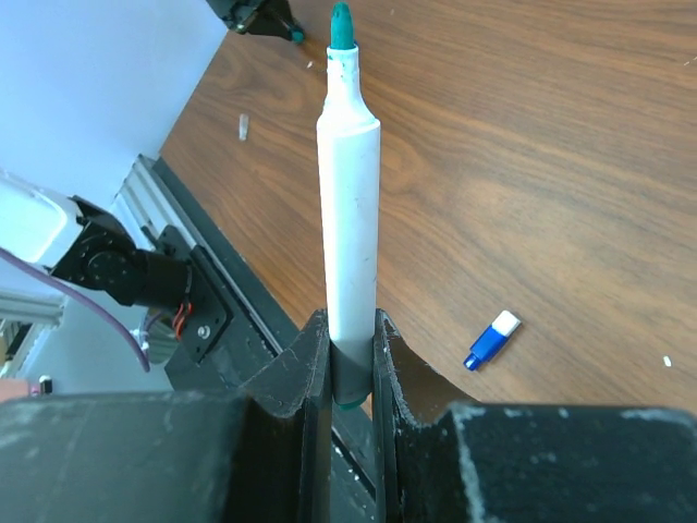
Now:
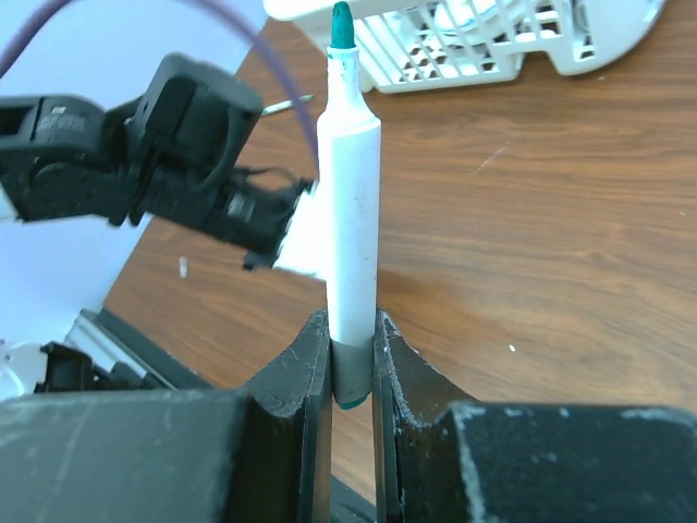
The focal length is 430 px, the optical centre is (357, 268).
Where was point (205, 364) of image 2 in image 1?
[255, 252]
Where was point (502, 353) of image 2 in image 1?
[643, 362]
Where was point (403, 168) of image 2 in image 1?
[557, 36]
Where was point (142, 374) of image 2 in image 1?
[191, 244]
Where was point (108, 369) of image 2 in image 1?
[159, 231]
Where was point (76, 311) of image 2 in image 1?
[134, 155]
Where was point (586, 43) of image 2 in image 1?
out of view
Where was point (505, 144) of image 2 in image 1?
out of view
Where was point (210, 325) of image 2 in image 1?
[265, 207]
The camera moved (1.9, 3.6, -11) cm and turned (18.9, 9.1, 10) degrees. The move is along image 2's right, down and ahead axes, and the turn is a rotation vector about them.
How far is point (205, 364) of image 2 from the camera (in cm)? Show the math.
Same point in image 1: (255, 252)
Lens distortion: small
Without the rotation = (255, 252) rotated by (-18.9, -9.1, -10) degrees = (183, 427)
Shift in y = 427 - 364 = 63 px
Pixels from centre = 427 - 268 = 159 px
Depth = (focal length × move down - pixels from centre × move ahead) / shift = (430 × 3.6 - 159 × (-11)) / 63 = (1548 - (-1749)) / 63 = 3297 / 63 = 52.3 cm
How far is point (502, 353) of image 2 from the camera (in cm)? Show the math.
Same point in image 1: (643, 362)
Lens distortion: small
Without the rotation = (643, 362) rotated by (-18.9, -9.1, -10) degrees = (602, 460)
Shift in y = 460 - 353 = 107 px
Pixels from centre = 460 - 268 = 192 px
Depth = (focal length × move down - pixels from centre × move ahead) / shift = (430 × 3.6 - 192 × (-11)) / 107 = (1548 - (-2112)) / 107 = 3660 / 107 = 34.2 cm
